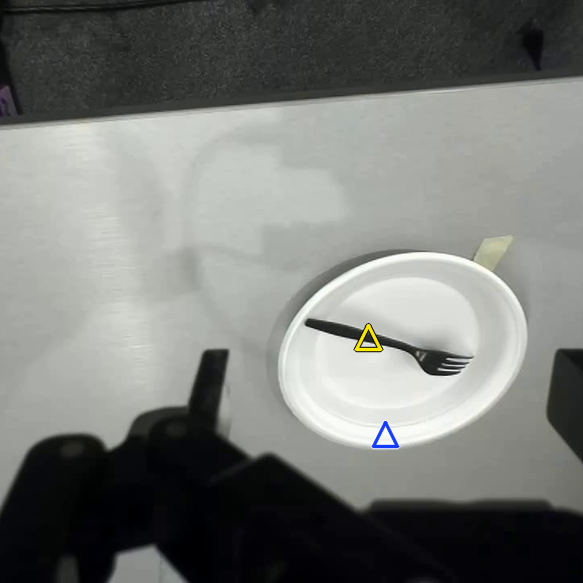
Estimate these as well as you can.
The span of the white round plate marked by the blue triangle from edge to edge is 22.2 centimetres.
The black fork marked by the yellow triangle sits 52.8 centimetres from the camera.
